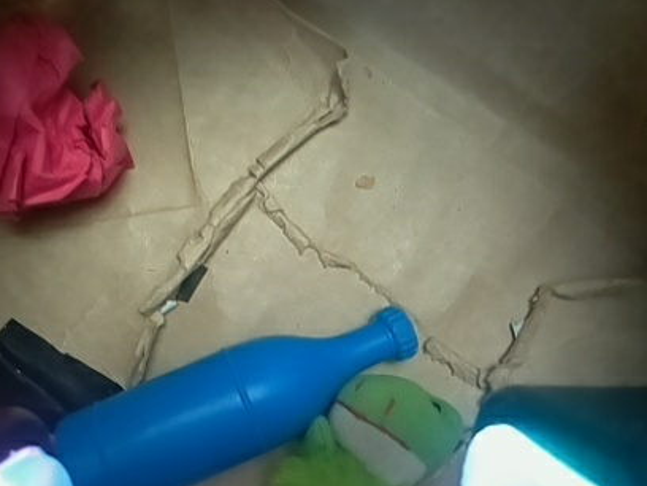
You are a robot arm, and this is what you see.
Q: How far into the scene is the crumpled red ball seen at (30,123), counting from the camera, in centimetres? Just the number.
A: 13.1
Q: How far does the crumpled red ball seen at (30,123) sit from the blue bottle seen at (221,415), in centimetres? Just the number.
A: 9.7
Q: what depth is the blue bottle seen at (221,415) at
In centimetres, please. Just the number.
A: 14.6
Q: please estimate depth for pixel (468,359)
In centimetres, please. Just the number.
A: 18.1
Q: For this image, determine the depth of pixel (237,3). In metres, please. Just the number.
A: 0.181
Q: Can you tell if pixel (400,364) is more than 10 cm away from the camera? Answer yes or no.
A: Yes
